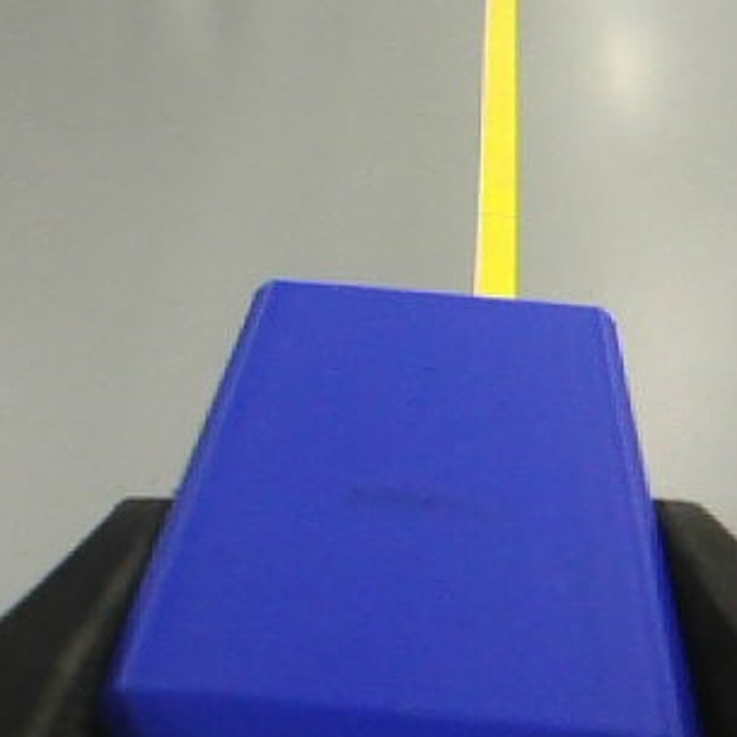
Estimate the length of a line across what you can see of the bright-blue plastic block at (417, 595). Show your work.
True size ≈ 4.5 cm
Edge pixels: (138, 595), (668, 595)
Size in pixels = 668 - 138 = 530 px
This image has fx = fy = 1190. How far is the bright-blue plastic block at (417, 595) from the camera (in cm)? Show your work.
Depth = focal length · true size / size in pixels = 1190 · 4.5 / 530 = 10.1 cm
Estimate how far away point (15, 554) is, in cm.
125.9
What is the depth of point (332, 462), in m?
0.12
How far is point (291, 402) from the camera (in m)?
0.13
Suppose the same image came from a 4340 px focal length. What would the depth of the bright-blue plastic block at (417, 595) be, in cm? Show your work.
Depth = focal length · true size / size in pixels = 4340 · 4.5 / 530 = 36.8 cm
